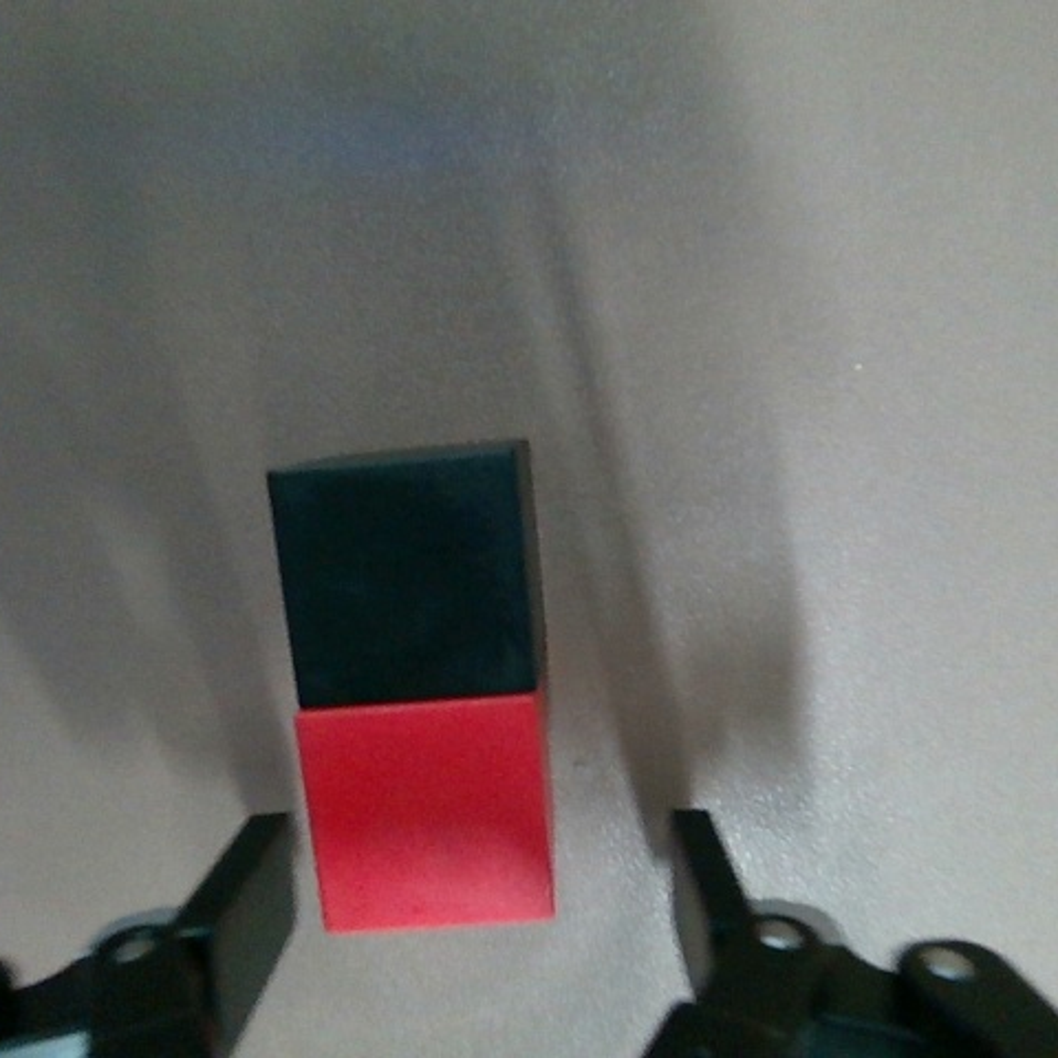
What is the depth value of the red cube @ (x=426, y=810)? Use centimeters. Somewhere near 12.1 cm.
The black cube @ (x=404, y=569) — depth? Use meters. Approximately 0.117 m.
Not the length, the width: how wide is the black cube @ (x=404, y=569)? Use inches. That'd be about 1.3 in.
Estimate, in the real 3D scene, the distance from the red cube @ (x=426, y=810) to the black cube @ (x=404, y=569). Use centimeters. The distance is about 3.5 cm.
